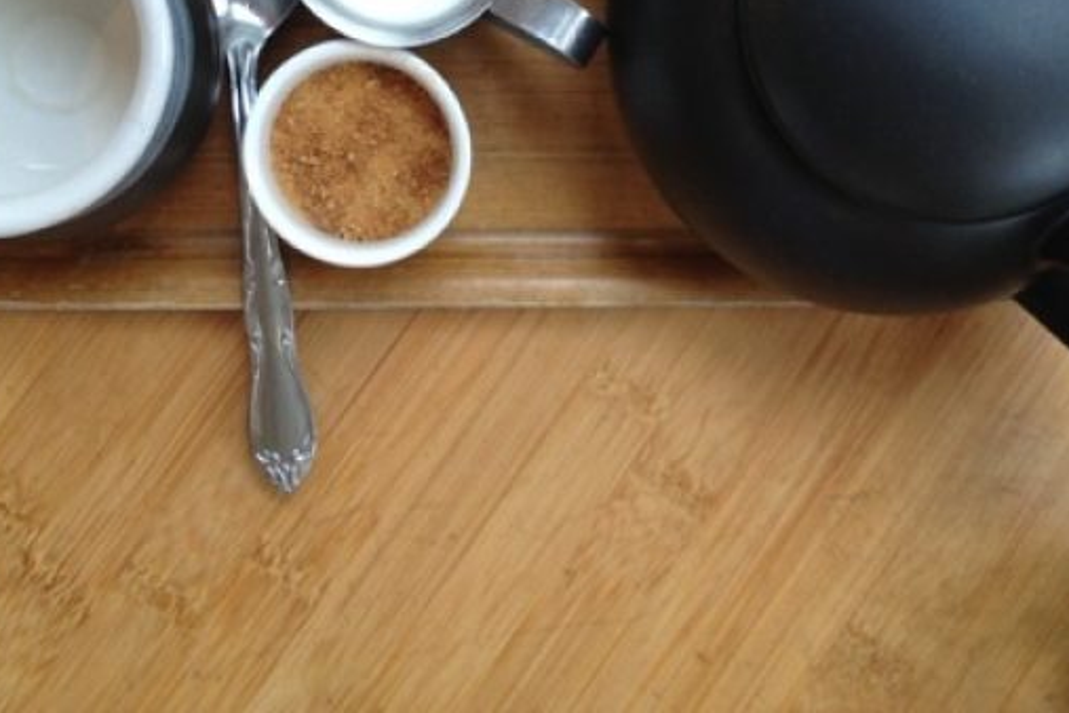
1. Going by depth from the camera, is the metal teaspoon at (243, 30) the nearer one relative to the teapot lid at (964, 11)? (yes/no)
no
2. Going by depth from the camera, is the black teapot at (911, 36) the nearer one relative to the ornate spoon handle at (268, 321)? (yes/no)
yes
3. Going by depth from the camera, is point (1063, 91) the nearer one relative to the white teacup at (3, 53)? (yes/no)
yes
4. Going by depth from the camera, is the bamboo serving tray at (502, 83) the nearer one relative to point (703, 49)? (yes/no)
no
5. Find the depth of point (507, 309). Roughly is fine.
54 cm
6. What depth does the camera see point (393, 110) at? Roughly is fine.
52 cm
